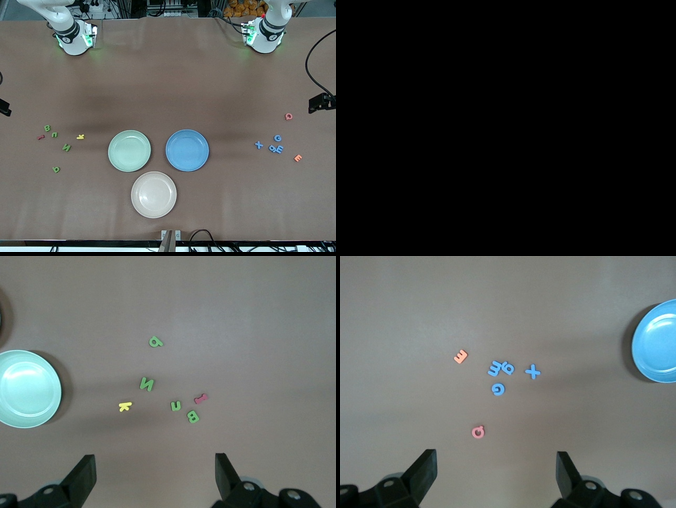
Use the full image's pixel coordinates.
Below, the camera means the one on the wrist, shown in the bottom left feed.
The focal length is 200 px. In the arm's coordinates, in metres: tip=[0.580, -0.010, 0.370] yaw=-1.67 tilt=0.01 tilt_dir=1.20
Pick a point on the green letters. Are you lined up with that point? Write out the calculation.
Green letters: pixel (191, 420)
Spot straight below the gripper: (164, 389)
Error right in the image ≈ 0.070 m
Error up in the image ≈ -0.083 m
Image right, in the arm's axes = (cos(yaw), sin(yaw)) = (cos(-1.67), sin(-1.67)) = (-0.099, -0.995)
Image up, in the arm's axes = (-sin(yaw), cos(yaw)) = (0.995, -0.099)
Move = error right × image right + error up × image up = 0.070 × (-0.099, -0.995) + (-0.083) × (0.995, -0.099) = (-0.090, -0.061) m
Goal = tip + move = (0.580, -0.010) + (-0.090, -0.061) = (0.490, -0.071) m
Distance to move = √((-0.090)² + (-0.061)²) = 0.109 m
Lined up (within 0.02 m)? 0.109 ≥ 0.02, so no
